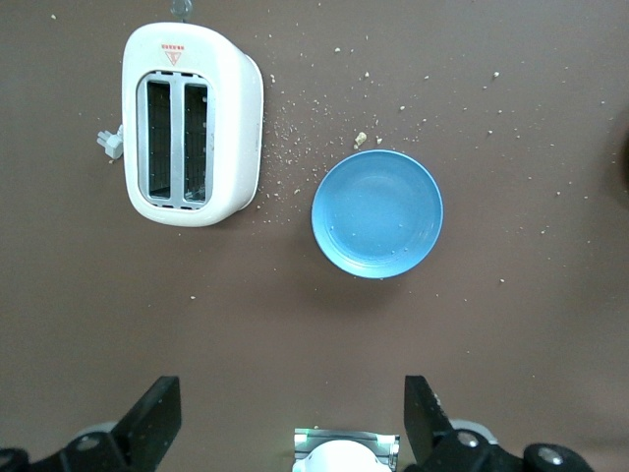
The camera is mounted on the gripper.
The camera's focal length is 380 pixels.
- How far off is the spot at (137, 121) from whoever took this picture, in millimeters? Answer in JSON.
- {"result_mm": 416}
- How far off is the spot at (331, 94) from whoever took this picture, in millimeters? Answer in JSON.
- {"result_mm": 556}
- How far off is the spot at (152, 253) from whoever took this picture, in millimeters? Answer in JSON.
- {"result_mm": 627}
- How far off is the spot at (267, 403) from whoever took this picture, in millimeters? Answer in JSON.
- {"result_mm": 693}
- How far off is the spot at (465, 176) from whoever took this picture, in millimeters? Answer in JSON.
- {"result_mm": 579}
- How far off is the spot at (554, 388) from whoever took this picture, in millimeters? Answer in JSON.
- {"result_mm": 664}
